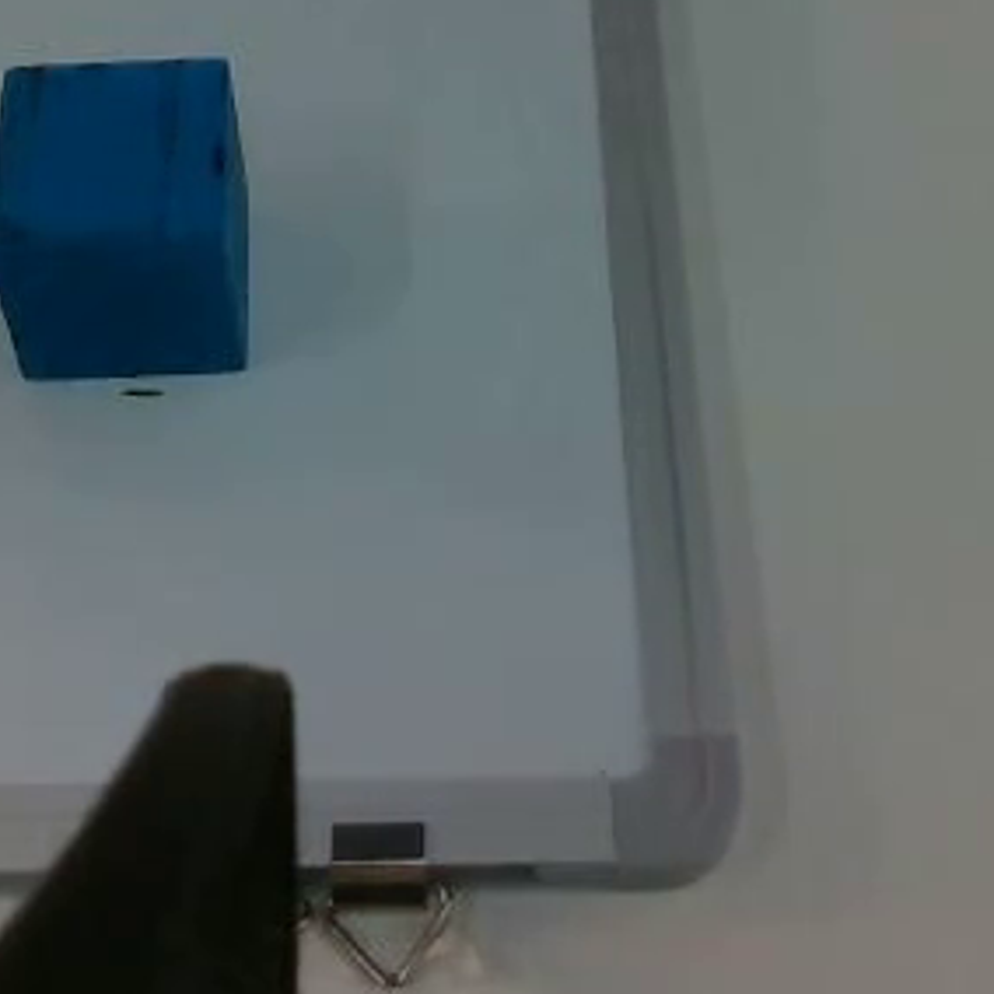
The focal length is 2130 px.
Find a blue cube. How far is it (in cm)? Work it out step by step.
Position in the image: (120, 218)
Endpoints: (109, 65), (122, 380)
Apparent size = sqrt((122 - 109)**2 + (380 - 65)**2) = 315 px
Real size ~ 6.8 cm
Depth = focal length * real size / apparent size = 2130 * 6.8 / 315 = 46.0 cm
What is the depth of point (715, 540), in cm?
43.4
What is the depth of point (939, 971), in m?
0.378
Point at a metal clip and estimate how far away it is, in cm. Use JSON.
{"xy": [390, 939], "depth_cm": 38.7}
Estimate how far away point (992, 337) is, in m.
0.464
